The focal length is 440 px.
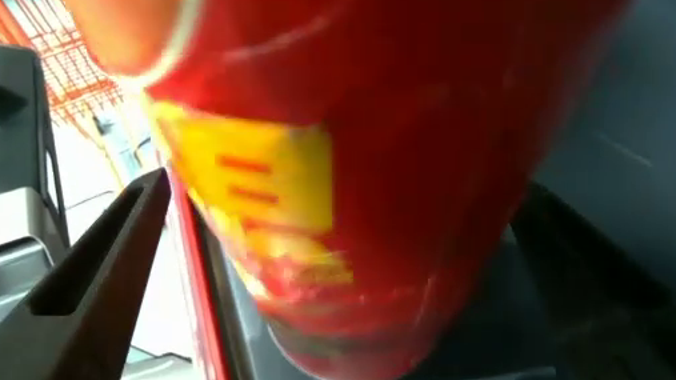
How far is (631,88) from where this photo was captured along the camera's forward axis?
231mm

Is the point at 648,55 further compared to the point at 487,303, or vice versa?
the point at 648,55

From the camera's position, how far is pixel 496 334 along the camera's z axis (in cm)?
17.0

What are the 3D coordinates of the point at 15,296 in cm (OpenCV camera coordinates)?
(-24.9, 8.2, 31.6)

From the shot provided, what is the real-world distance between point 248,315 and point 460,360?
0.272 ft

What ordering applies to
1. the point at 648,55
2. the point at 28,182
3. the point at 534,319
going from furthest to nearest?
the point at 28,182
the point at 648,55
the point at 534,319

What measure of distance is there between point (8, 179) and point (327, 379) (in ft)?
1.071

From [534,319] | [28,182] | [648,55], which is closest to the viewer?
[534,319]

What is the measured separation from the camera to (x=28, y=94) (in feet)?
1.264

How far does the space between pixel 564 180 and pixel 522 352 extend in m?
0.089

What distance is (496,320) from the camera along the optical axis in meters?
0.172

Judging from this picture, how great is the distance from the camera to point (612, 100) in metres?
0.229

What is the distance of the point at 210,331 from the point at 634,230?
0.608 feet

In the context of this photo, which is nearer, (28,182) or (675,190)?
(675,190)

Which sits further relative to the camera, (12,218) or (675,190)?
(12,218)

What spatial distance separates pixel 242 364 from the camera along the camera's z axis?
0.160m

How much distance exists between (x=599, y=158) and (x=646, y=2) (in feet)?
0.349

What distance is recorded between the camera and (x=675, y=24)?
0.244m

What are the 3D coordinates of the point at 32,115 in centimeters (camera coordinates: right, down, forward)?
(-27.4, -6.7, 37.3)

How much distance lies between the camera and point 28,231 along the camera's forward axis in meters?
0.308

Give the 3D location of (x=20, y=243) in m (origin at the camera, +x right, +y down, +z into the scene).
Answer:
(-0.235, 0.040, 0.306)

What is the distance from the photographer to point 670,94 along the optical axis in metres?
0.227
